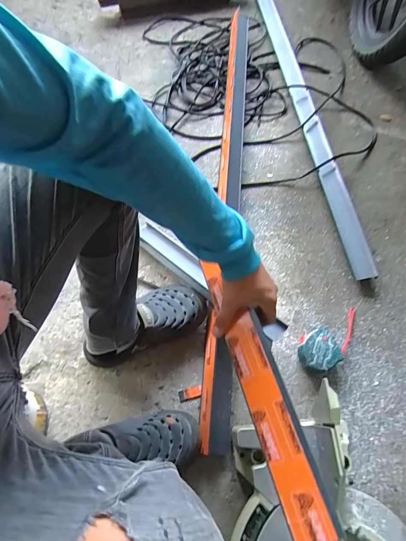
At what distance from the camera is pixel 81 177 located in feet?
1.183

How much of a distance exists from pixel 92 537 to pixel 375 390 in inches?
24.52

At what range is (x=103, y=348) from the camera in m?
0.618

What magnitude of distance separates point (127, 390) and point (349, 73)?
45.74 inches

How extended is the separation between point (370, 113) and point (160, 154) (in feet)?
3.041

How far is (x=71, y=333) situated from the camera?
0.724 meters

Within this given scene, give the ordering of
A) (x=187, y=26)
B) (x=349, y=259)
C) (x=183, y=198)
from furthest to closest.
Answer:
(x=187, y=26) > (x=349, y=259) > (x=183, y=198)

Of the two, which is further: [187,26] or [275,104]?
[187,26]

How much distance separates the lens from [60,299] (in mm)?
752

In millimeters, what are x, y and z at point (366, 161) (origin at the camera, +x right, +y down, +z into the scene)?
(458, -304, 897)

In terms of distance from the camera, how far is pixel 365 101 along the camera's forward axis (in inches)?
40.19

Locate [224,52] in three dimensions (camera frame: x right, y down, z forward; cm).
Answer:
(7.5, -75.3, 111.1)

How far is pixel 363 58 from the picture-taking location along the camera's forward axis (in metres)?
1.035

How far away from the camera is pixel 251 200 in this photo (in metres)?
0.855

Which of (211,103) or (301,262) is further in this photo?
(211,103)

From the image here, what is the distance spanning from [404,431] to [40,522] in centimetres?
65.8

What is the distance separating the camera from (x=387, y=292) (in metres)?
0.750

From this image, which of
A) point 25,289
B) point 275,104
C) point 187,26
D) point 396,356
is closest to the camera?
point 25,289

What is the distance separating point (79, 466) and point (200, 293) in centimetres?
45.0

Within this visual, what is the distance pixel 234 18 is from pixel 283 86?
346 millimetres

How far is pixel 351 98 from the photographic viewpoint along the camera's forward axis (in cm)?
105.1

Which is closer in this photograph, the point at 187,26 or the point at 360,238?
the point at 360,238

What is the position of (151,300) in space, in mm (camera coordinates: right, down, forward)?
(-108, 64, 680)
